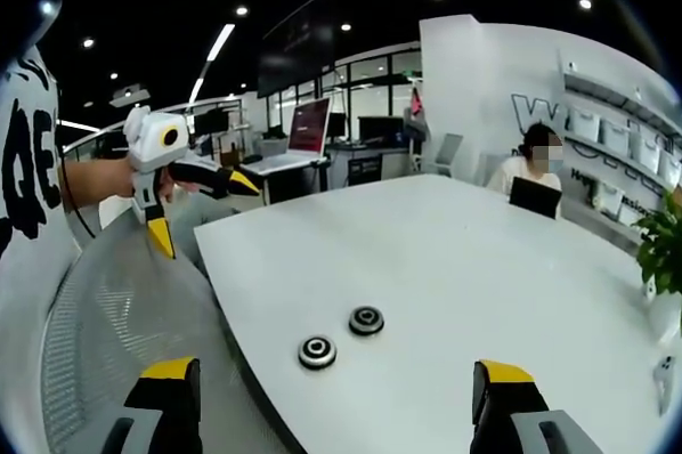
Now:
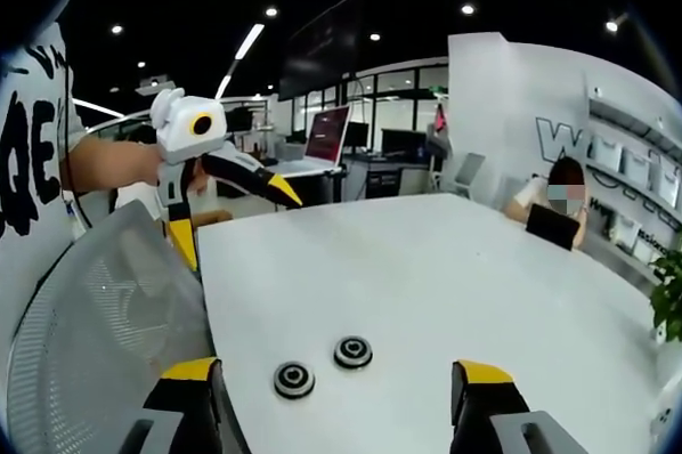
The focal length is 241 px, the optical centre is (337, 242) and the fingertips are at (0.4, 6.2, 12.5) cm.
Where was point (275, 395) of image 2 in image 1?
[300, 367]
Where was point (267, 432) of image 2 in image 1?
[299, 404]
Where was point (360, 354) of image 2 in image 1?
[373, 321]
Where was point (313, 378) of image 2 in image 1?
[334, 347]
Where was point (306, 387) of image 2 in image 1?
[330, 357]
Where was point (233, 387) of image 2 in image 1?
[258, 367]
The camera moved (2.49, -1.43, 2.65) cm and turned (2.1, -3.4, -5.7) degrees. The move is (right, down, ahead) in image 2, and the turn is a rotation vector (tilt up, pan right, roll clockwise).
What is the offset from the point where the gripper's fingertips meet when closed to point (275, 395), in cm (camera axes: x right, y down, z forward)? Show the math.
Match in image 1: (300, 367)
Lens distortion: too large to triangulate
Depth ≈ 21.3 cm
Right of the camera ≈ -6.6 cm
Down from the camera ≈ 16.2 cm
From the fingertips = (right, down, depth) - fingertips = (-6.6, 16.2, 21.3) - (0.4, 6.2, 12.5) = (-7.0, 10.0, 8.8) cm
Between the fingers? no
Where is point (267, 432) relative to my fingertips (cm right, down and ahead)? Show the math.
Match in image 1: (299, 404)
Lens distortion: too large to triangulate
Depth ≈ 17.1 cm
Right of the camera ≈ -6.7 cm
Down from the camera ≈ 18.3 cm
From the fingertips = (right, down, depth) - fingertips = (-6.7, 18.3, 17.1) - (0.4, 6.2, 12.5) = (-7.1, 12.1, 4.6) cm
Between the fingers? no
